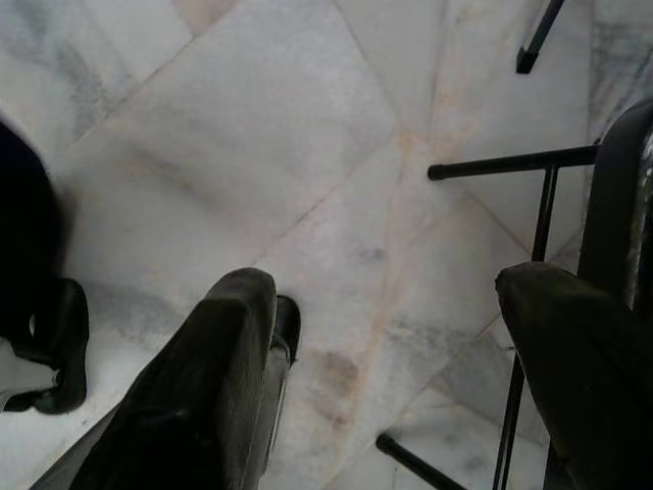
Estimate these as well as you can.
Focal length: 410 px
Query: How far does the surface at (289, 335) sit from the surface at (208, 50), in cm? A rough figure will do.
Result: About 44 centimetres, straight-line.
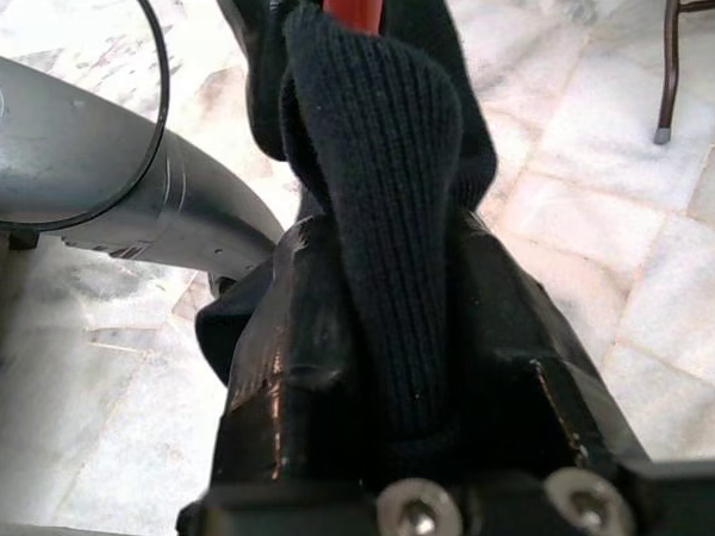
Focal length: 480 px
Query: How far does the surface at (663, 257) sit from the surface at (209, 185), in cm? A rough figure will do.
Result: About 82 centimetres, straight-line.
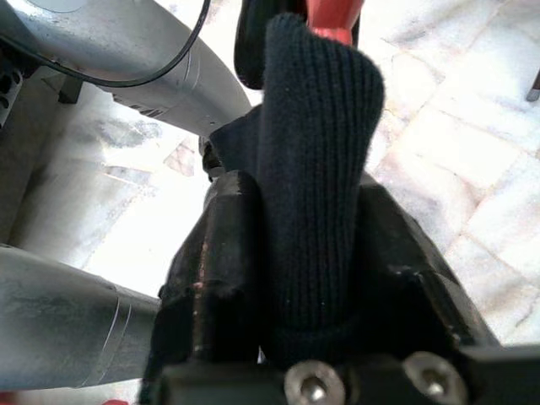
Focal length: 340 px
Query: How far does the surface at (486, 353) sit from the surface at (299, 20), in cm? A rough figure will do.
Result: About 7 centimetres, straight-line.
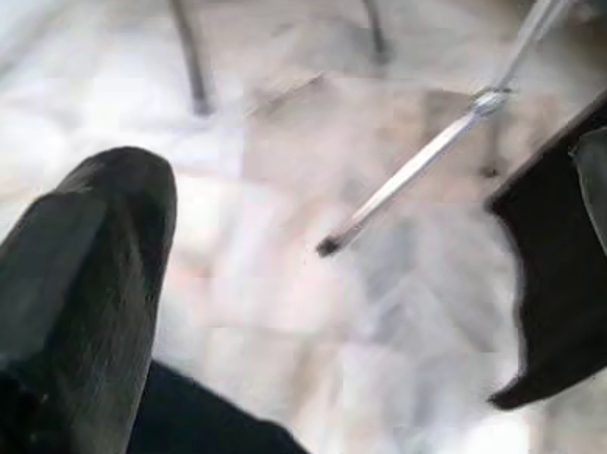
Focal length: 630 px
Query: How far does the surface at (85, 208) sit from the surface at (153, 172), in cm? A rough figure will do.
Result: About 2 centimetres, straight-line.
